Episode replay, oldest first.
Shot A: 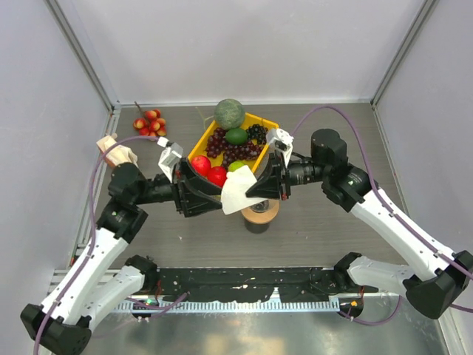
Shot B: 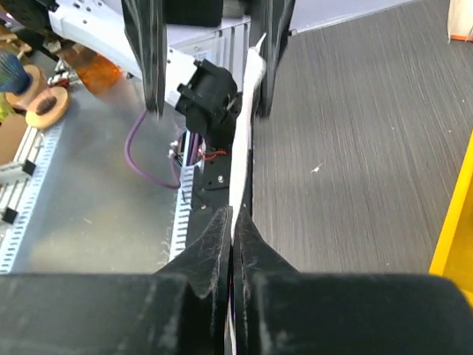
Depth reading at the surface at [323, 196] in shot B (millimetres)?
488 millimetres
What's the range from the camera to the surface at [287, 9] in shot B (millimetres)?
170 millimetres
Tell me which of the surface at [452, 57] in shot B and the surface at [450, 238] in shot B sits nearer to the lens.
The surface at [450, 238] in shot B
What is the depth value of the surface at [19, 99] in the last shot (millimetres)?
772 millimetres
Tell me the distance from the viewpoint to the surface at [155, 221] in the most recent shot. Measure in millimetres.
570 millimetres
